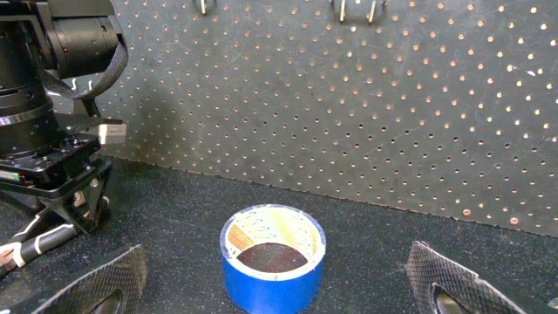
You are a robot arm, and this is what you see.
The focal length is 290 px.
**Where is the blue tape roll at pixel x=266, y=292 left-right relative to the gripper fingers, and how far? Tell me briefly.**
Should be 0.4 inches to the left.

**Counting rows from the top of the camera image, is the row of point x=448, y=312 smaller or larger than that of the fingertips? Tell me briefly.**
The row number is larger for point x=448, y=312.

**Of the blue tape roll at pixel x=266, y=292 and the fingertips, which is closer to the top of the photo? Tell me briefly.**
The fingertips are nearer the top of the photo than the blue tape roll at pixel x=266, y=292.

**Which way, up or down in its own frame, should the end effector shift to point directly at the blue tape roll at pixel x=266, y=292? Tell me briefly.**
Move the gripper down.

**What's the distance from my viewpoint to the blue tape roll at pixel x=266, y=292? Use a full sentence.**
The blue tape roll at pixel x=266, y=292 sits about 8.7 inches away.

